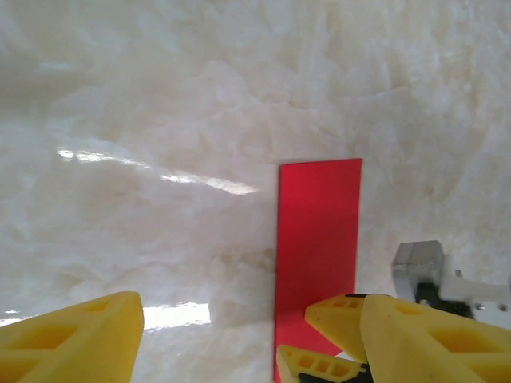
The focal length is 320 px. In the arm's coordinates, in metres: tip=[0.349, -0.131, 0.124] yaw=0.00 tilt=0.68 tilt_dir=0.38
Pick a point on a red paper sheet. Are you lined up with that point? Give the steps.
Red paper sheet: at (318, 191)
Spot straight below the gripper: (136, 219)
Offset right in the picture ~ 0.145 m
Offset up in the picture ~ 0.000 m
Picture right, in the arm's axes = (cos(yaw), sin(yaw)) = (cos(0.00), sin(0.00)) = (1.000, 0.000)
Picture up, in the arm's axes = (-sin(yaw), cos(yaw)) = (0.000, 1.000)
Move = offset right * picture right + offset up * picture up = 0.145 * (1.000, 0.000) + 0.000 * (0.000, 1.000) = (0.145, 0.000) m
Goal = tip + move = (0.349, -0.131) + (0.145, 0.000) = (0.494, -0.131) m
Distance to move = sqrt(0.145**2 + 0.000**2) = 0.145 m
Lined up (within 0.02 m)? 0.145 >= 0.02, so no
